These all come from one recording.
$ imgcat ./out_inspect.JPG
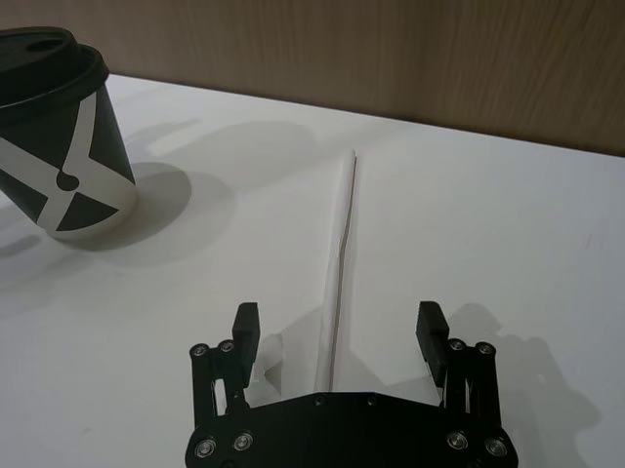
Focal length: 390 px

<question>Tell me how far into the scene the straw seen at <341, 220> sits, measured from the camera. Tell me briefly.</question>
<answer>It's about 24.9cm away.</answer>
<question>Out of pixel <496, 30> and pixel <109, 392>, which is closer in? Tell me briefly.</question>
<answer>Closer: pixel <109, 392></answer>
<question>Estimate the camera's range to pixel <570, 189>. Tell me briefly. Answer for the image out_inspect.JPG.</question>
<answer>The camera is 26.3cm from pixel <570, 189>.</answer>
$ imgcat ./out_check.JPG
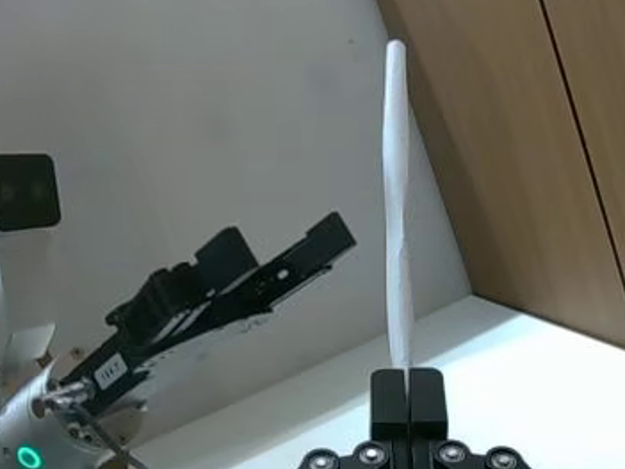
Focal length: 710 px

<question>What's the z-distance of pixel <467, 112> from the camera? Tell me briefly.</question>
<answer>Depth: 71.6cm.</answer>
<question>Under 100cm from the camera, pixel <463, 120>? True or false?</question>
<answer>True.</answer>
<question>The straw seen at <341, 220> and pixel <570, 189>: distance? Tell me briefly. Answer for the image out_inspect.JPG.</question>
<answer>It comes to 16.1cm.</answer>
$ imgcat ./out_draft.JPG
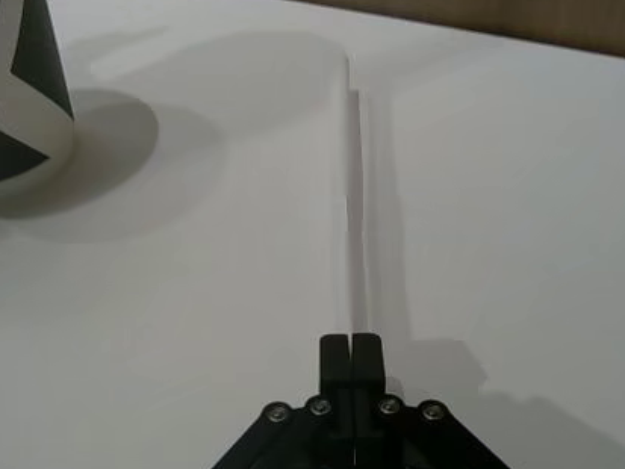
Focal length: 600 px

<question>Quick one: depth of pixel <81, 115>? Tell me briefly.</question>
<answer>Close to 29.2cm.</answer>
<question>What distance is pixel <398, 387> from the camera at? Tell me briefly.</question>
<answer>It's 18.2cm away.</answer>
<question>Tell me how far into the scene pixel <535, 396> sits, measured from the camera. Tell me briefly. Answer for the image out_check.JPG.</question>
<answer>Approximately 60.6cm.</answer>
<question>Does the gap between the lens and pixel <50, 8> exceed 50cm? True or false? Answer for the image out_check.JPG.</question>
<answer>True.</answer>
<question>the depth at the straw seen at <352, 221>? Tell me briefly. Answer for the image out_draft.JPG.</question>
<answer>The depth is 23.2cm.</answer>
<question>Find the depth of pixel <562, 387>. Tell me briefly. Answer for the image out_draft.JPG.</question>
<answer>Roughly 18.0cm.</answer>
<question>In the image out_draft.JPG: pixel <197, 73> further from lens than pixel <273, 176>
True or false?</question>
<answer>True.</answer>
